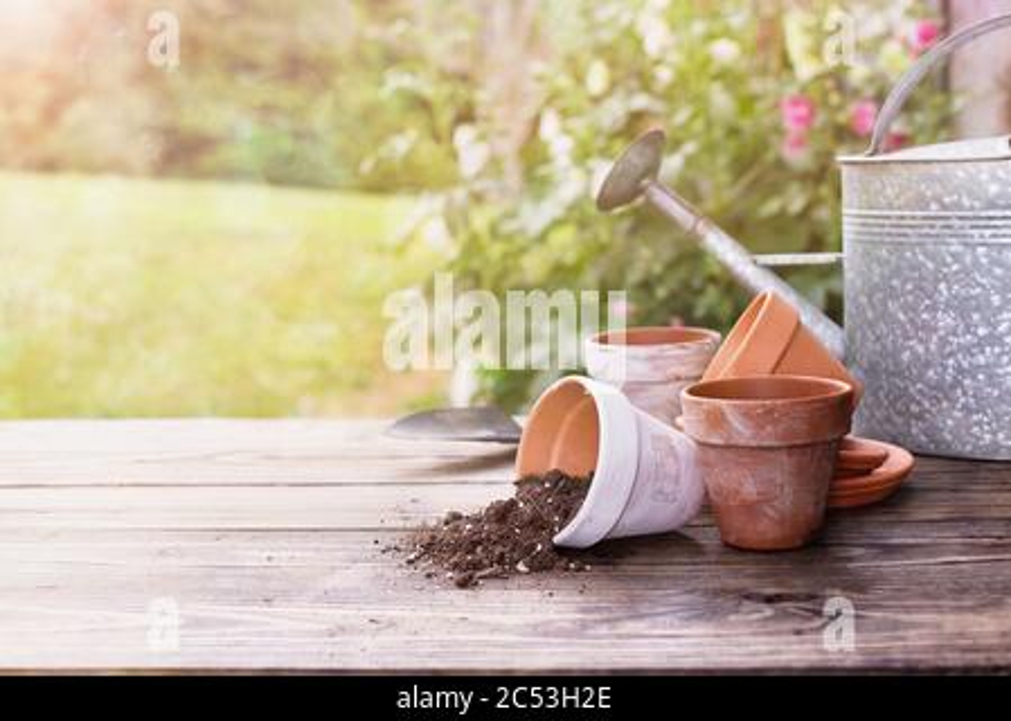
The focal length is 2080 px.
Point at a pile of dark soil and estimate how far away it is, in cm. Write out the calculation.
Pixel: (505, 532)
Endpoints: (410, 564), (582, 503)
Span in the image = √((582 - 410)² + (564 - 503)²) = 182 px
Physical span ≈ 11.5 cm
Depth = focal length · physical span / span in the image = 2080 · 11.5 / 182 = 131.4 cm
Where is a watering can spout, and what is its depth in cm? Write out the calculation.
Pixel: (705, 230)
Endpoints: (618, 161), (843, 345)
Span in the image = √((843 - 618)² + (345 - 161)²) = 291 px
Physical span ≈ 22.5 cm
Depth = focal length · physical span / span in the image = 2080 · 22.5 / 291 = 160.8 cm
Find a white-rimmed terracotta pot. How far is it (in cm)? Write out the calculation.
Pixel: (613, 460)
Endpoints: (534, 406), (690, 519)
Span in the image = √((690 - 534)² + (519 - 406)²) = 193 px
Physical span ≈ 12.0 cm
Depth = focal length · physical span / span in the image = 2080 · 12.0 / 193 = 129.3 cm
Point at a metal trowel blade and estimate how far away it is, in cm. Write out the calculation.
Pixel: (458, 426)
Endpoints: (390, 426), (521, 429)
Span in the image = √((521 - 390)² + (429 - 426)²) = 131 px
Physical span ≈ 10.1 cm
Depth = focal length · physical span / span in the image = 2080 · 10.1 / 131 = 160.4 cm
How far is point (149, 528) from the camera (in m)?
1.404
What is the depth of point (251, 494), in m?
1.491
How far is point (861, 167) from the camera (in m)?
1.553
